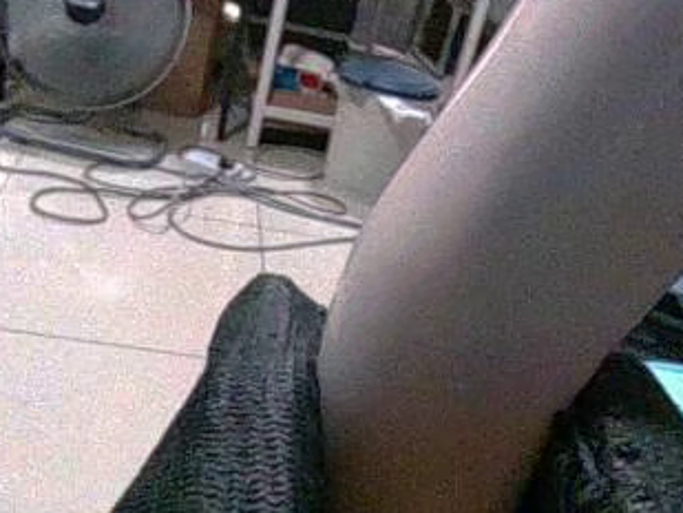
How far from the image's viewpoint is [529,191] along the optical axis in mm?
63

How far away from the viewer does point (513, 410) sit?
68mm

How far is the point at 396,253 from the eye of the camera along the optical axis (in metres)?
0.069

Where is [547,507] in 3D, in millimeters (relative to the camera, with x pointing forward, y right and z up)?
(68, 16, -19)

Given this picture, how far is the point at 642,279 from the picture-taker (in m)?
0.066

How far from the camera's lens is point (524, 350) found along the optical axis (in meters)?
0.066

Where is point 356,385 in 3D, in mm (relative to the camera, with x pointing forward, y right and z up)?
(73, 1, -10)

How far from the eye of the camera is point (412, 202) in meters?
0.069

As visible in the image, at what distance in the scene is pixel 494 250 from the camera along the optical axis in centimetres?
6.4

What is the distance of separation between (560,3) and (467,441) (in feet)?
0.108

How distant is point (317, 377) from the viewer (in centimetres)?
7.8

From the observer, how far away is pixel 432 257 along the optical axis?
67 millimetres

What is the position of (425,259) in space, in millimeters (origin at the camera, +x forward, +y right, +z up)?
(67, 6, 0)
